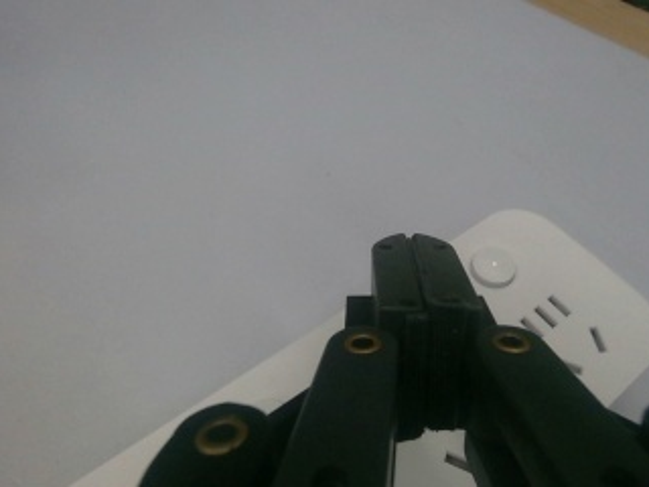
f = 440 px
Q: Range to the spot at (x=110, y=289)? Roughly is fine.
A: 186 mm.
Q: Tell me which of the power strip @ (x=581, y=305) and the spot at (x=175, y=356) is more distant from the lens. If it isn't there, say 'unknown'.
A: The spot at (x=175, y=356).
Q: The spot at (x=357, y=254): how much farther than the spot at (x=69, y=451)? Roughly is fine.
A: 39 mm.
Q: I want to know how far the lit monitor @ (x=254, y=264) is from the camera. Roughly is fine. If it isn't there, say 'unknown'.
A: unknown
